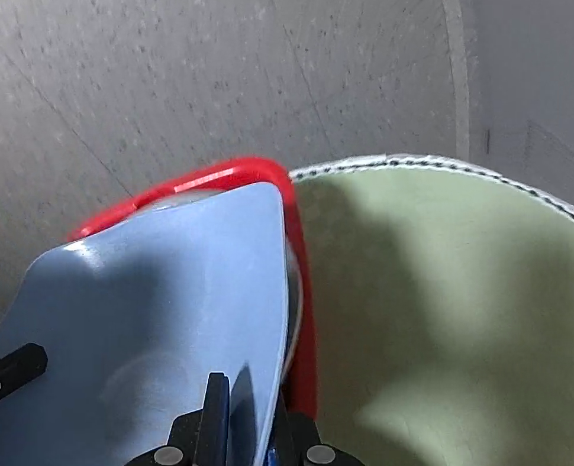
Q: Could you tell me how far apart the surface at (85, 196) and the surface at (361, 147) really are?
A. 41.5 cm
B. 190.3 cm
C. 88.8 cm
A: C
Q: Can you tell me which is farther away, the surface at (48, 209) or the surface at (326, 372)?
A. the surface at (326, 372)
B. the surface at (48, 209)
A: B
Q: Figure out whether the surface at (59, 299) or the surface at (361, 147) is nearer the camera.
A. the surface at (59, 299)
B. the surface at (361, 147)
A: A
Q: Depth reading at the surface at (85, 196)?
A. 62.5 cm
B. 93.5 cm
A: B
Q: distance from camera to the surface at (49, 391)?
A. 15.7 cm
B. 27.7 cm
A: A
